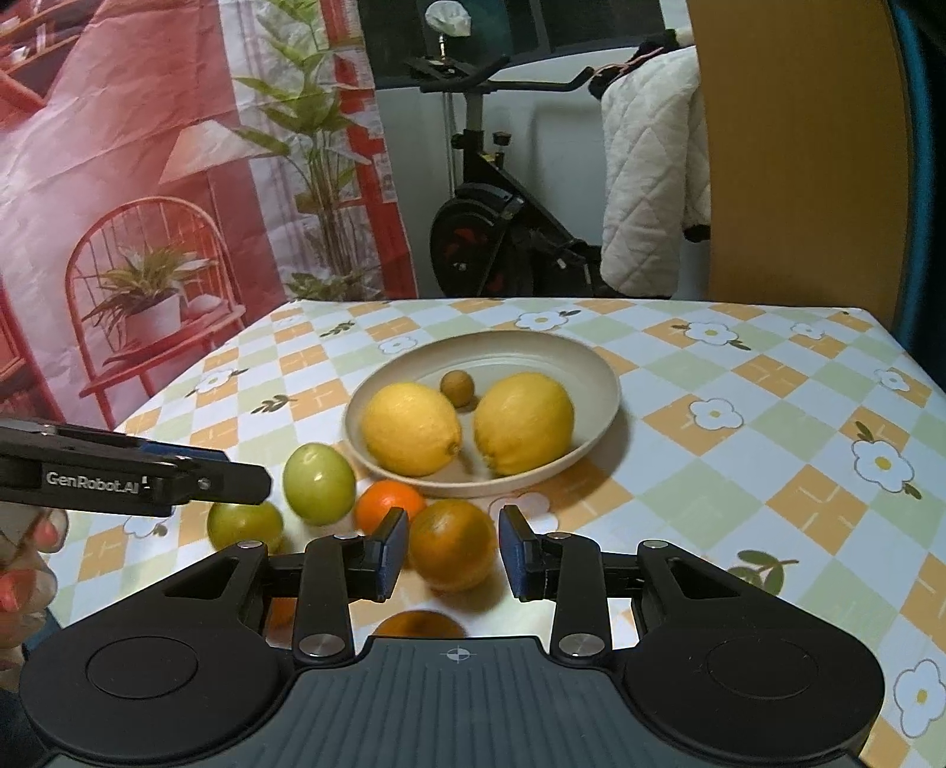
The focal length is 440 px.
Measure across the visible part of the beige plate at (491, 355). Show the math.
Physical size ≈ 18.8 cm
Edges: (346, 440), (619, 389)
Apparent size = √((619 - 346)² + (440 - 389)²) = 278 px
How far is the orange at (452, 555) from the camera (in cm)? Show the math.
Physical size ≈ 4.4 cm
Edges: (452, 499), (452, 591)
Apparent size = 591 - 499 = 92 px
Depth = focal length · physical size / apparent size = 440 · 4.4 / 92 = 21.0 cm
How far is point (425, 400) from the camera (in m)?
0.259
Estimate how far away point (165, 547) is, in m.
0.260
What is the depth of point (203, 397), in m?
0.456
